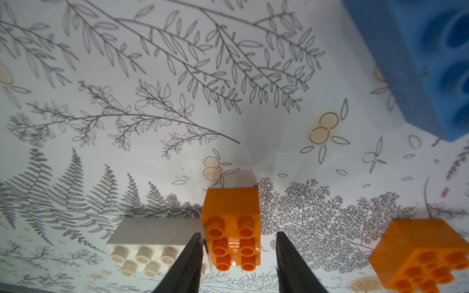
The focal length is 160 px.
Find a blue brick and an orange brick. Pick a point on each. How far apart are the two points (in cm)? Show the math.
Blue brick: pixel (419, 63), depth ≈ 5.1 cm
Orange brick: pixel (231, 228), depth ≈ 8.9 cm
Offset across the image ≈ 8.8 cm
Depth offset = 8.9 − 5.1 = 3.8 cm
Distance = √(offset across the image² + depth offset²) = √(8.8² + 3.8²) = 9.6 cm
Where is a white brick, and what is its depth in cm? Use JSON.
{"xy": [154, 241], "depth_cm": 10.3}
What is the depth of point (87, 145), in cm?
9.0
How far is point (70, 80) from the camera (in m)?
0.073
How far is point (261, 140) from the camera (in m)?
0.085
